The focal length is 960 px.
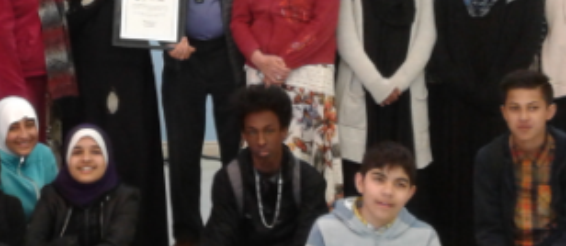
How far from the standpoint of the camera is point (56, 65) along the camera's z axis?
3.81m

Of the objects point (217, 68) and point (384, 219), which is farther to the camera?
point (217, 68)

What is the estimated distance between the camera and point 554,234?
3.37 m

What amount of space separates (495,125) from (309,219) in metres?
1.08

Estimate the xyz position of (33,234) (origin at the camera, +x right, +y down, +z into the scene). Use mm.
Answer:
(-851, 382, 3246)

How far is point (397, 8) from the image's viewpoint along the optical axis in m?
4.03

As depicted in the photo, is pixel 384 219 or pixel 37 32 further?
pixel 37 32

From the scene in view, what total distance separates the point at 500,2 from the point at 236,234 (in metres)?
1.48

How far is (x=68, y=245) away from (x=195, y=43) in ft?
3.85

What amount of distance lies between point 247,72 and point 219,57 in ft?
0.53

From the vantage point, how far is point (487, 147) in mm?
3435

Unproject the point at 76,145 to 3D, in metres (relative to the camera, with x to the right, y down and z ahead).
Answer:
(-0.73, 0.08, 3.35)

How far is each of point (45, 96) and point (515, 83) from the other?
187 centimetres

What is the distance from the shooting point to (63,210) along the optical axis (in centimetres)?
333

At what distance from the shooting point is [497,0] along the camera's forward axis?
4028 millimetres

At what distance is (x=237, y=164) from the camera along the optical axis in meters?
3.53

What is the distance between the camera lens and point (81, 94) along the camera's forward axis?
4026 mm

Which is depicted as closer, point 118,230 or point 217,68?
point 118,230

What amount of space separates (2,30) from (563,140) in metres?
2.11

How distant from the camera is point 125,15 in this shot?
3.92 m

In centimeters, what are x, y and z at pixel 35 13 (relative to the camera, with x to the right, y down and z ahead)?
(-99, -44, 379)
